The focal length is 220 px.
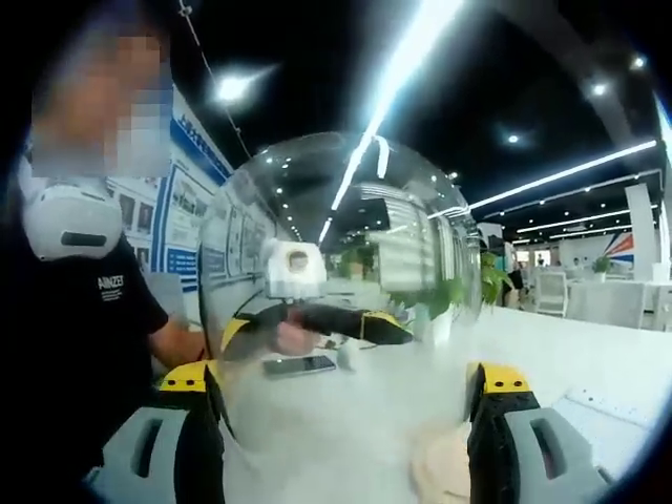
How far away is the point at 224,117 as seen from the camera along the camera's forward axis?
2.07m

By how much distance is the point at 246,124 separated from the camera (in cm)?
239.7

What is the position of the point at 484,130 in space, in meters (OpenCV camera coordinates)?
(1.879, -1.740, 2.191)

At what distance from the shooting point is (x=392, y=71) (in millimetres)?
1586

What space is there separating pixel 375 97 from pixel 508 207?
4.11 metres

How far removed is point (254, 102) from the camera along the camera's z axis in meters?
2.02

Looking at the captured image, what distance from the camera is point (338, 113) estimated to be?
7.571ft

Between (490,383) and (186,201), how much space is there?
98.83 inches

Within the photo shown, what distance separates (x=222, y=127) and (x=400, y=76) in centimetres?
228.3

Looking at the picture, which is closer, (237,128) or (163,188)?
(163,188)

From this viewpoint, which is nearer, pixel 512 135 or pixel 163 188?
pixel 163 188

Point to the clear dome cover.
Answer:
[336, 315]

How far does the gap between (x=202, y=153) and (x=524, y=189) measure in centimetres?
544.9

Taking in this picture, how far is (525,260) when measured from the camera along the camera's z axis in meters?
4.33

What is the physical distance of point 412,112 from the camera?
220.9 centimetres

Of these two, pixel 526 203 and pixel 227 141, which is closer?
pixel 227 141

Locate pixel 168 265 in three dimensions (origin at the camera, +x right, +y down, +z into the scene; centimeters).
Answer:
(-158.0, 5.2, 151.9)

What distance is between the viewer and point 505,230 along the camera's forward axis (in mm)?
4838
